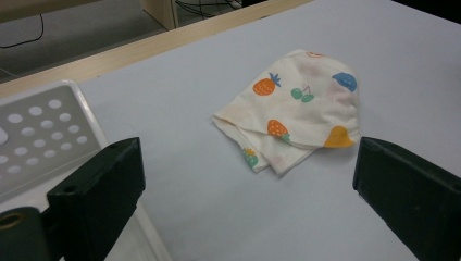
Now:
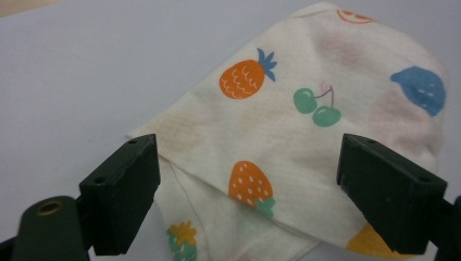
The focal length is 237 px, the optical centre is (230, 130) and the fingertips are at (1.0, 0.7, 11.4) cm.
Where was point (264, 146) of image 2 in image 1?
[280, 114]
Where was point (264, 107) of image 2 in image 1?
[277, 98]
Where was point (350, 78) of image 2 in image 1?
[316, 81]
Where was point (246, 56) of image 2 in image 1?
[264, 76]
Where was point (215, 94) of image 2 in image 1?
[252, 95]
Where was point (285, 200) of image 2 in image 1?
[294, 133]
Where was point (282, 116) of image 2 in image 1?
[286, 101]
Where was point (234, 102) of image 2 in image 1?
[262, 97]
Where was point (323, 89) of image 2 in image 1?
[304, 87]
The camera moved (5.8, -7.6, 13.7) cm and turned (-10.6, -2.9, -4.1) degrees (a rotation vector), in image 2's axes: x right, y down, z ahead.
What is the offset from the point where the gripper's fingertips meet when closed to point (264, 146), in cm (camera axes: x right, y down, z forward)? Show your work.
Match in image 1: (280, 114)
Lens distortion: small
Without the rotation = (280, 114) rotated by (10.6, 2.9, 4.1) degrees = (297, 73)
Disparity in y = 73 − 146 = -73 px
Pixels from centre = 73 − 130 = -57 px
Depth = (focal length × move down − pixels from centre × move ahead) / disparity = (237 × (-7.6) − (-57) × 13.7) / (-73) = (-1801.2 − (-780.9)) / (-73) = -1020.3 / (-73) = 14.0 cm
Right of the camera = (x − centre x) × depth / focal length = (264 − 230) × 14.0 / 237 = 2.0 cm
Down from the camera = (y − centre y) × depth / focal length = (146 − 130) × 14.0 / 237 = 0.9 cm
Offset = (right, down, depth) − fingertips = (2.0, 0.9, 14.0) − (1.0, 0.7, 11.4) = (1.0, 0.2, 2.6) cm
Between the fingers? no
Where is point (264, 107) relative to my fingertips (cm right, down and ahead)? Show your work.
Match in image 1: (277, 98)
Lens distortion: small
Without the rotation = (277, 98) rotated by (10.6, 2.9, 4.1) degrees = (296, 55)
Disparity in y = 55 − 107 = -52 px
Pixels from centre = 55 − 130 = -75 px
Depth = (focal length × move down − pixels from centre × move ahead) / disparity = (237 × (-7.6) − (-75) × 13.7) / (-52) = (-1801.2 − (-1027.5)) / (-52) = -773.7 / (-52) = 14.9 cm
Right of the camera = (x − centre x) × depth / focal length = (264 − 230) × 14.9 / 237 = 2.1 cm
Down from the camera = (y − centre y) × depth / focal length = (107 − 130) × 14.9 / 237 = -1.4 cm
Offset = (right, down, depth) − fingertips = (2.1, -1.4, 14.9) − (1.0, 0.7, 11.4) = (1.1, -2.1, 3.5) cm
Between the fingers? no
